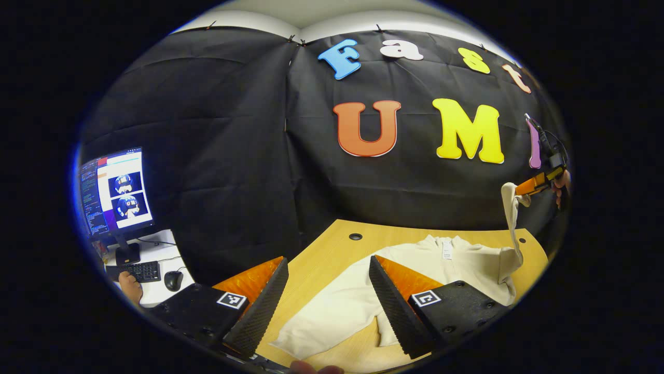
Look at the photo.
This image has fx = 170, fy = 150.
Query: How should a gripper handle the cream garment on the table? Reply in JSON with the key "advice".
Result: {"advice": "Pinch the fabric gently at an edge, lift it slowly, and avoid pulling hard so it doesn't stretch or snag."}
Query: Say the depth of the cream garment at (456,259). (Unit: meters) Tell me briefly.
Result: It's 0.353 metres away.
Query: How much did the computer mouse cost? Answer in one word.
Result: Unknown
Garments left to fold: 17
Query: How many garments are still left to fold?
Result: 17 garments left
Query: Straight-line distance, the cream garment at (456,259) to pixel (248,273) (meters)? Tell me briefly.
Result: Looks like 0.534 metres.
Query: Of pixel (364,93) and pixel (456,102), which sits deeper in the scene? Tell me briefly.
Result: Pixel (364,93) is farther.
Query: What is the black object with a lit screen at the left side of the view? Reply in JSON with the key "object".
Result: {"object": "computer monitor"}
